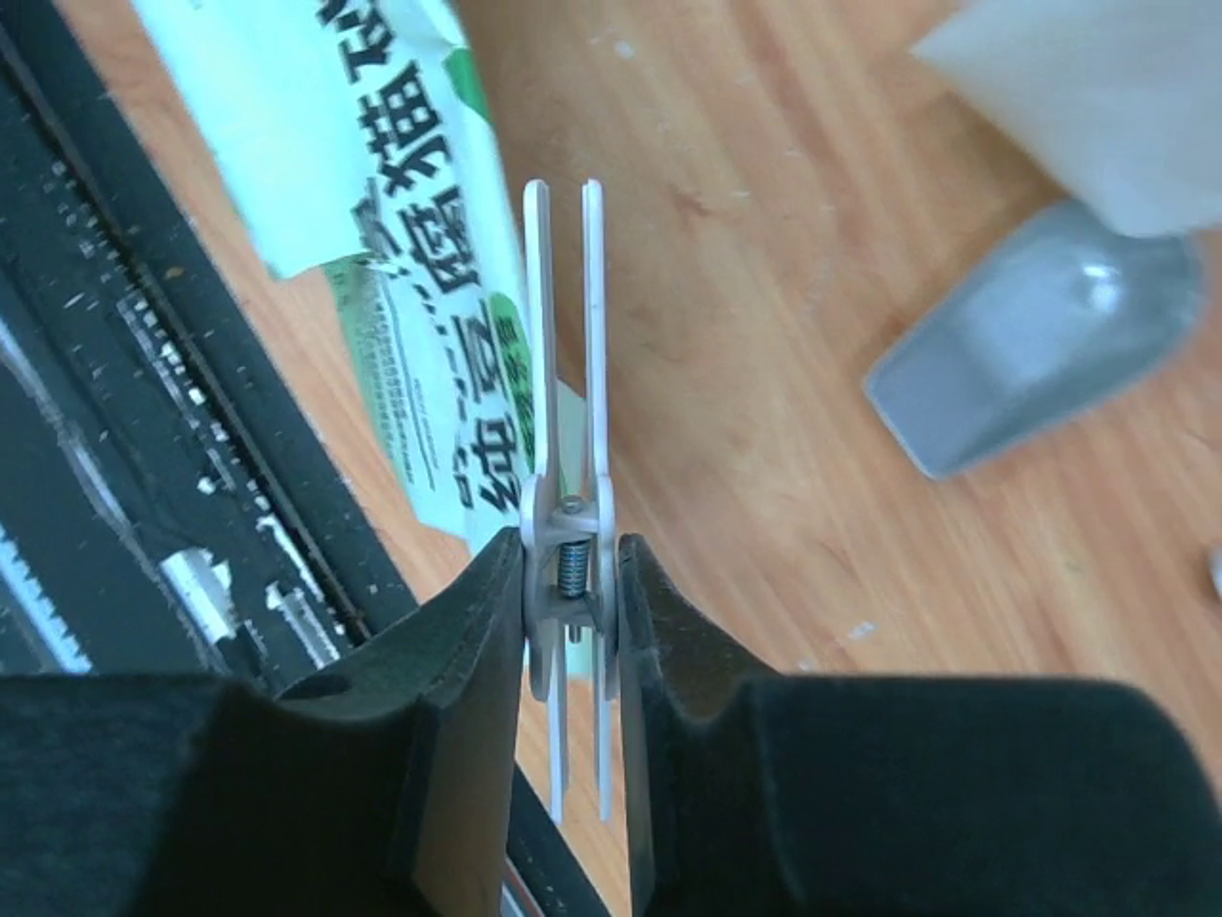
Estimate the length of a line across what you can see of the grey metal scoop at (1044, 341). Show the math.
Actual size ~ 7.6 cm
Edges: (985, 260), (1091, 404)
Apparent size = sqrt((1091 - 985)**2 + (404 - 260)**2) = 179 px
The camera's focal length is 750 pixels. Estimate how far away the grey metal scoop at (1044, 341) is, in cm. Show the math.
Depth = focal length * actual size / apparent size = 750 * 7.6 / 179 = 31.8 cm
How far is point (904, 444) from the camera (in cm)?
31.7
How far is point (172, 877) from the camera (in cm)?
2.9
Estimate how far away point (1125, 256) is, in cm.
31.3
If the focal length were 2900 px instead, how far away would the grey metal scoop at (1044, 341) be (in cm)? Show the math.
Depth = focal length * actual size / apparent size = 2900 * 7.6 / 179 = 123.1 cm
